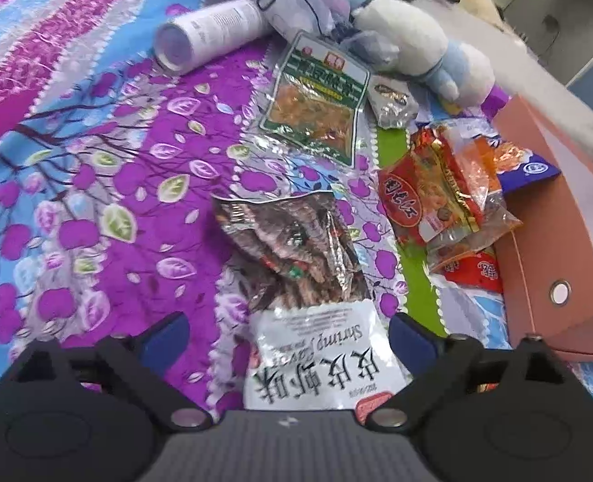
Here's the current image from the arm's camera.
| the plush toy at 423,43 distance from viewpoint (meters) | 0.376 |
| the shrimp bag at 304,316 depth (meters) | 0.202 |
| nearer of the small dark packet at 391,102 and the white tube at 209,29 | white tube |
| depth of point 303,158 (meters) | 0.298 |
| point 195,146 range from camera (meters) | 0.251 |
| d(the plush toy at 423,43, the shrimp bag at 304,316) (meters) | 0.389 |
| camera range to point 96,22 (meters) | 0.276 |
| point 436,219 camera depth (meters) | 0.274 |
